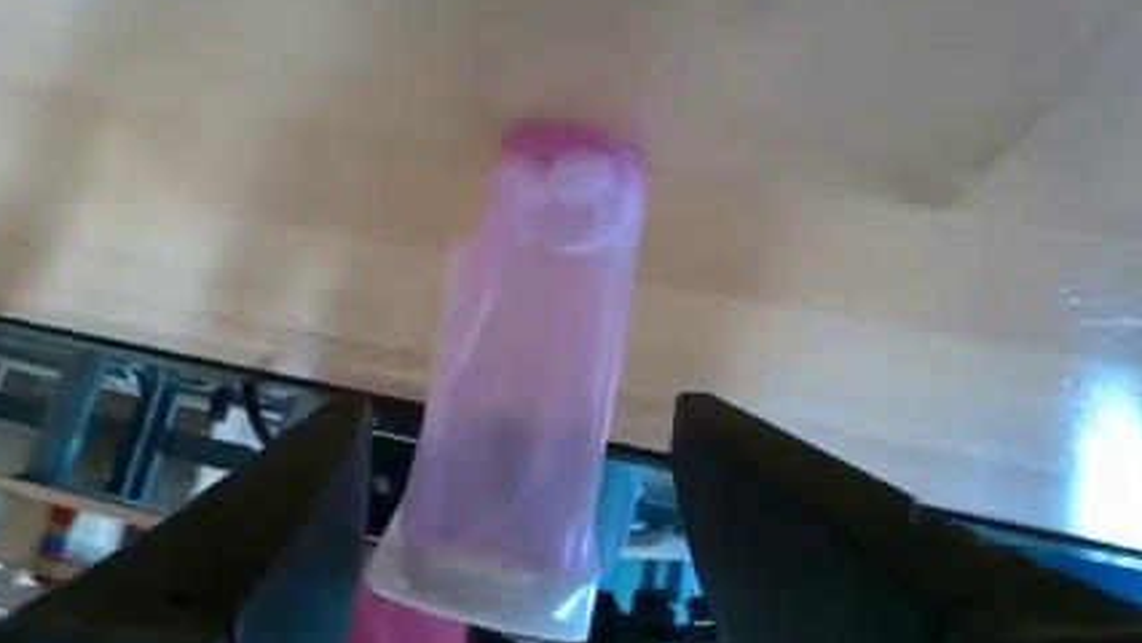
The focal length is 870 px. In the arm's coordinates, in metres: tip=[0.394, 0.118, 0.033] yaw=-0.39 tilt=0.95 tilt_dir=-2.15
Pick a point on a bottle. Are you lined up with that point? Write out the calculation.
Bottle: pixel (526, 371)
Where the gripper would land if it went straight down: (537, 420)
Offset right in the picture ≈ -0.003 m
Offset up in the picture ≈ -0.003 m
Picture right, in the arm's axes = (cos(yaw), sin(yaw)) = (cos(-0.39), sin(-0.39)) = (0.925, -0.380)
Picture up, in the arm's axes = (-sin(yaw), cos(yaw)) = (0.380, 0.925)
Move = offset right × picture right + offset up × picture up = -0.003 × (0.925, -0.380) + (-0.003) × (0.380, 0.925) = (-0.004, -0.002) m
New position = tip + move = (0.394, 0.118) + (-0.004, -0.002) = (0.390, 0.116) m
Length of the move = √((-0.004)² + (-0.002)²) = 0.004 m
Lined up (within 0.02 m)? 0.004 < 0.02, so yes
